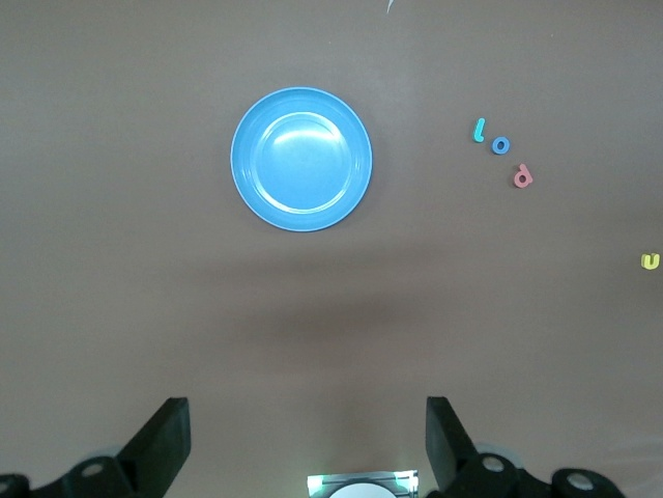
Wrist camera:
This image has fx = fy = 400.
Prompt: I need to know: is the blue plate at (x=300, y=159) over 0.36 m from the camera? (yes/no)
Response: yes

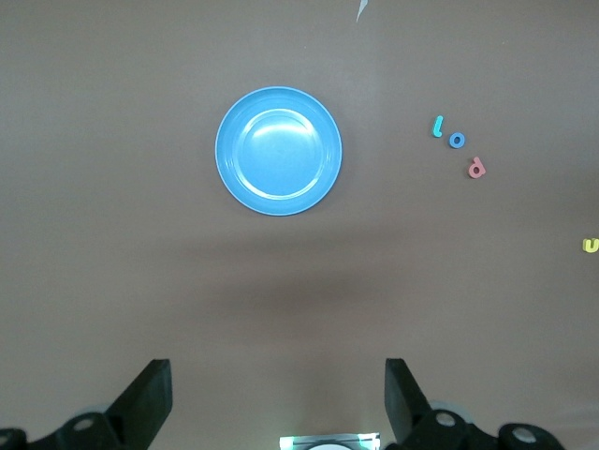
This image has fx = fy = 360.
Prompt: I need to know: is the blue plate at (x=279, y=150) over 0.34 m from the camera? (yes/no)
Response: yes

